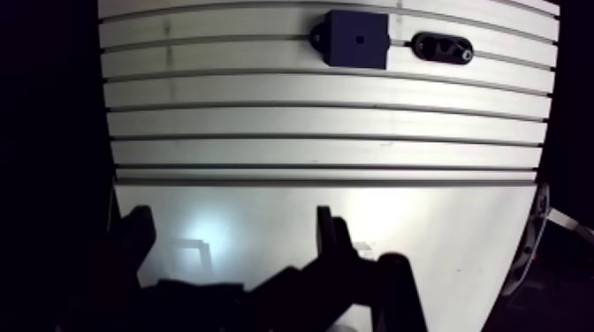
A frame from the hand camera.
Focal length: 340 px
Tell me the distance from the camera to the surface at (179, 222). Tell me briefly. Its depth is about 22.1 inches.
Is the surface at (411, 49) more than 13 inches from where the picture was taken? Yep.
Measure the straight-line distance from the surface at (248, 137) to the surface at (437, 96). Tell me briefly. Just about 12.0 inches.
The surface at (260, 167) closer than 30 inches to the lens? Yep.
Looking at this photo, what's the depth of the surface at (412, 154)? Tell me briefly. It's about 20.9 inches away.
